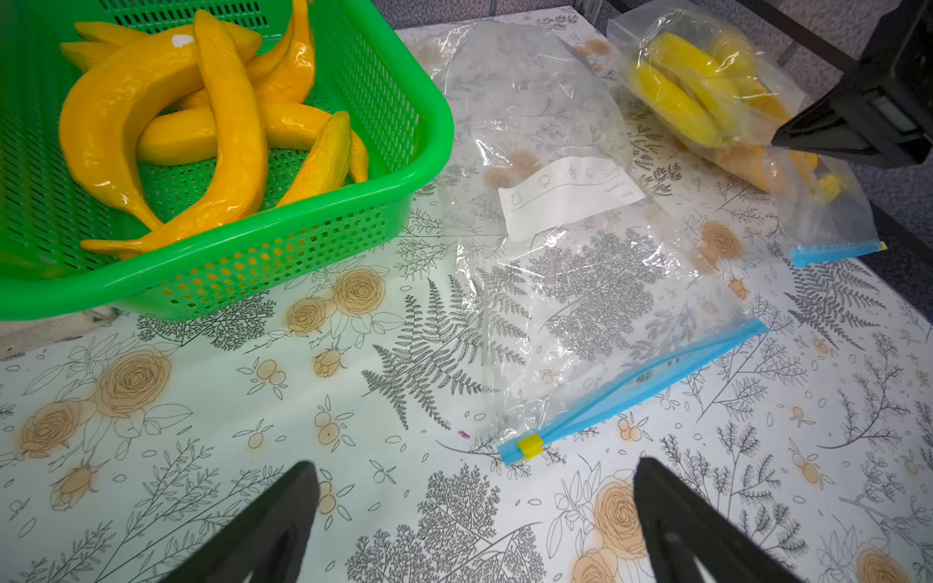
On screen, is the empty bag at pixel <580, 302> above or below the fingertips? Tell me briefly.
The empty bag at pixel <580, 302> appears above the fingertips in the image.
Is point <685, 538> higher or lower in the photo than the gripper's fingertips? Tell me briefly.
Point <685, 538> is lower in the photo.
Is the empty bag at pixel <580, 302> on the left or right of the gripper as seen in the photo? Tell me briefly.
Going by the photo, right.
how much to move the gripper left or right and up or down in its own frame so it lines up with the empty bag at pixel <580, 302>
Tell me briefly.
Shift 3.7 inches to the right and 2.0 inches down.
